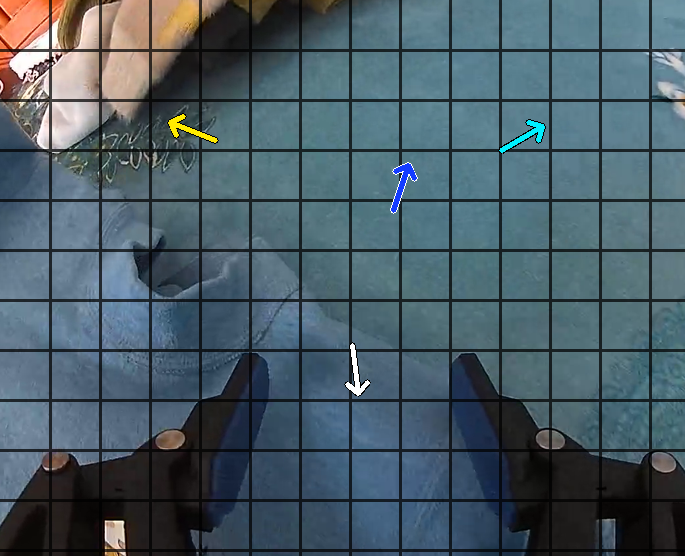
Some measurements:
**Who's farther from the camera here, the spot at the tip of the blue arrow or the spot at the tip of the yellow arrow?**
spot at the tip of the yellow arrow

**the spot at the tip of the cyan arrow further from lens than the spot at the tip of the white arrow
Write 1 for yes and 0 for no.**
1

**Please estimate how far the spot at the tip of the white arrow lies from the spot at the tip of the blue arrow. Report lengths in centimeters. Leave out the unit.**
11.1

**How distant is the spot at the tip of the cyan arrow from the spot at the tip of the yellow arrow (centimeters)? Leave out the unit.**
24.7

